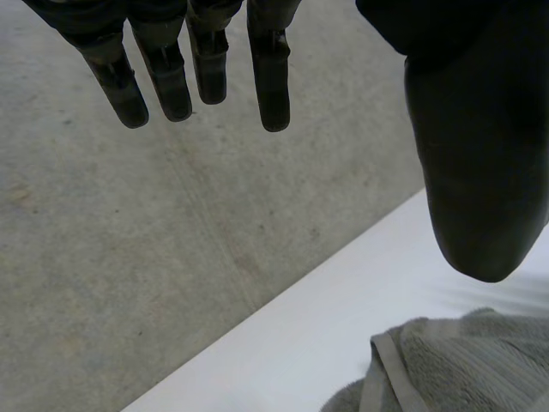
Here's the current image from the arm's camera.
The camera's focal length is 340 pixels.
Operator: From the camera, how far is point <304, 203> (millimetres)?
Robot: 787 millimetres.
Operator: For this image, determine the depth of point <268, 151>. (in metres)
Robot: 0.745 metres.
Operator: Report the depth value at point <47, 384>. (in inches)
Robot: 22.0 inches.
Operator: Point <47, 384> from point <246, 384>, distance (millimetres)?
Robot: 334 millimetres.
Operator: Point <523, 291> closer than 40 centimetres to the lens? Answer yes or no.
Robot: No.
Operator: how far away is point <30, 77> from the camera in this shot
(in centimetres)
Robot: 55.2 centimetres.
